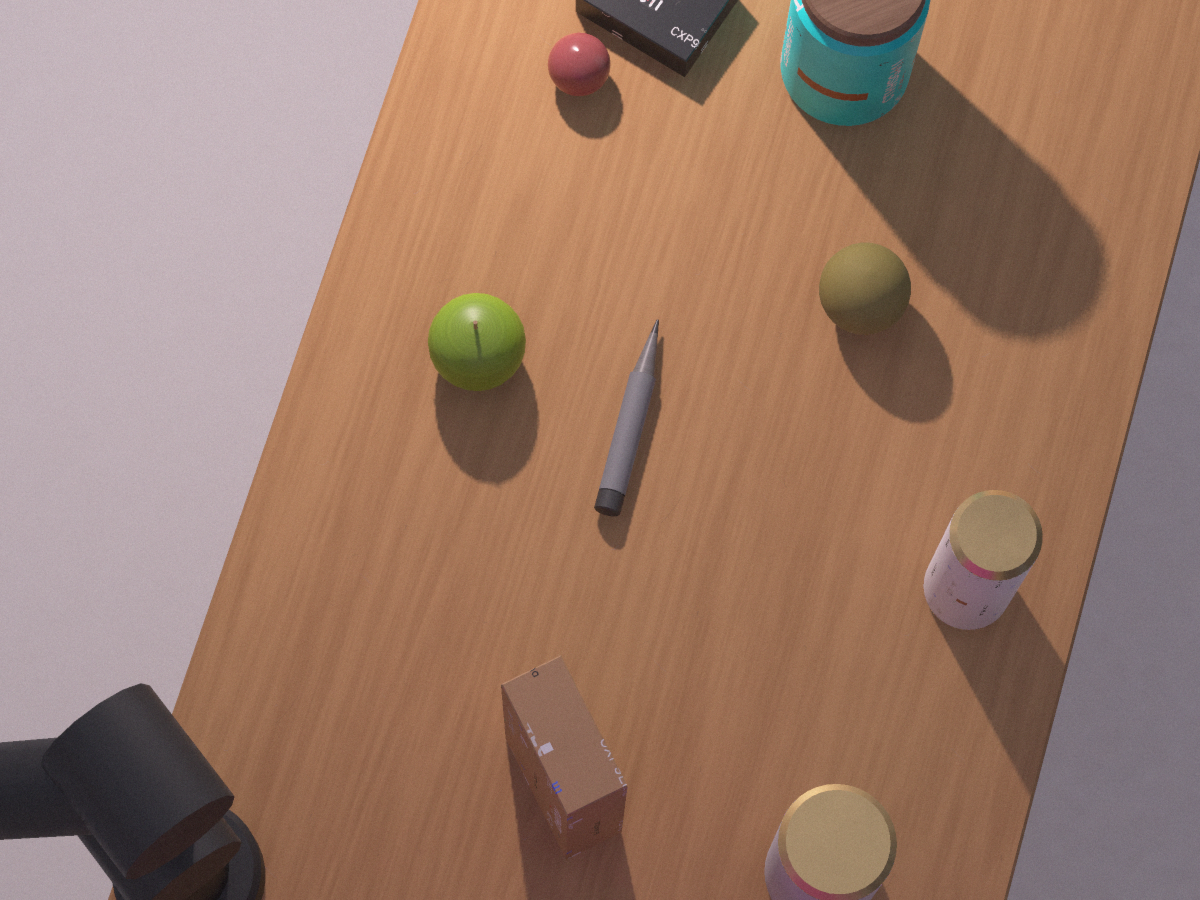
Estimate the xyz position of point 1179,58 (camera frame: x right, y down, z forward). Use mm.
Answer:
(372, -251, 1933)

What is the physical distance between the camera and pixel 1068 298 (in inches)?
74.27

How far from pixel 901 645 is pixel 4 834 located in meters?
0.57

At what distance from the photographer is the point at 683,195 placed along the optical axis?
1.90 m

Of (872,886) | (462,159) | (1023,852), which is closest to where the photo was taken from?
(872,886)

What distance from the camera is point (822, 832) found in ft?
5.47

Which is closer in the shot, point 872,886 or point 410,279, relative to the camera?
point 872,886

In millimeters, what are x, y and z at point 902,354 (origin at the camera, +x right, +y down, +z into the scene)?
(188, -59, 1874)

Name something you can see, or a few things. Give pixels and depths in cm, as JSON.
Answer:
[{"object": "ball", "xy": [579, 64], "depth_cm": 188.5}]

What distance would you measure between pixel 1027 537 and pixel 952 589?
70 millimetres

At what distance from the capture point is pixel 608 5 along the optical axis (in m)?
1.91

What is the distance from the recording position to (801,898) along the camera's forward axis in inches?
66.39

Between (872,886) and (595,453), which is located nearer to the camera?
(872,886)

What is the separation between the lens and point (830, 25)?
1.79 metres

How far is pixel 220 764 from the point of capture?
5.894ft

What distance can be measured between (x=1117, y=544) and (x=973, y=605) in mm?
835

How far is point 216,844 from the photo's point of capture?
1.57 metres

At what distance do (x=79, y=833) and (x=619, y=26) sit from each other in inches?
26.53
